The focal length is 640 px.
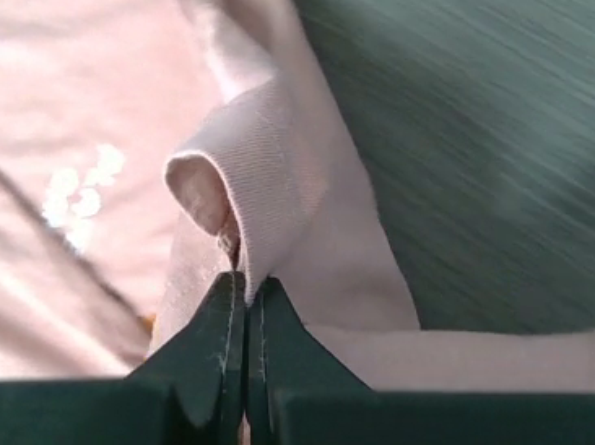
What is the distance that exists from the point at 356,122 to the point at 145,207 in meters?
0.11

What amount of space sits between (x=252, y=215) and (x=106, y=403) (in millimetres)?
98

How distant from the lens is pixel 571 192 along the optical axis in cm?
22.1

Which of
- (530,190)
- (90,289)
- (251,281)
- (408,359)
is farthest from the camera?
(90,289)

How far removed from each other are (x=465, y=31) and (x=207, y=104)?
0.375 feet

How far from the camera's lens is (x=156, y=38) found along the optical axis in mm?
292

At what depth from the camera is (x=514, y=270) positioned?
231mm

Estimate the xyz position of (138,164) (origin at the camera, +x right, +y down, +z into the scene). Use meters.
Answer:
(-0.077, -0.028, 0.304)

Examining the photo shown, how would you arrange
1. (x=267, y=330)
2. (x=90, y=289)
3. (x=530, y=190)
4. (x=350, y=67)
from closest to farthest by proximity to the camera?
(x=267, y=330) → (x=530, y=190) → (x=350, y=67) → (x=90, y=289)

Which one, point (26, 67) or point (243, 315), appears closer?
point (243, 315)

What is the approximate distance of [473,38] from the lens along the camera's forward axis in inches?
9.06

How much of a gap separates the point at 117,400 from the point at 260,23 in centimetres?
24.3

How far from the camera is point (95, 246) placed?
322 mm

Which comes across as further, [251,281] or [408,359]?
[408,359]

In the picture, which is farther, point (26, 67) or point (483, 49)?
point (26, 67)

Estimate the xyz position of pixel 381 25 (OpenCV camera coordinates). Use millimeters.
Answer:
(32, -76, 244)

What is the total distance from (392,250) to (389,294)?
0.03 meters

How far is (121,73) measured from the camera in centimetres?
30.4

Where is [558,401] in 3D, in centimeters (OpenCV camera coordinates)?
(1.4, 1.0, 3.6)

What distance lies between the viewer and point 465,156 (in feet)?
0.77

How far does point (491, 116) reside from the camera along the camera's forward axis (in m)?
0.23

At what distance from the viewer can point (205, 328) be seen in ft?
0.35

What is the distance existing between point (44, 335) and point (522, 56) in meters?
0.27
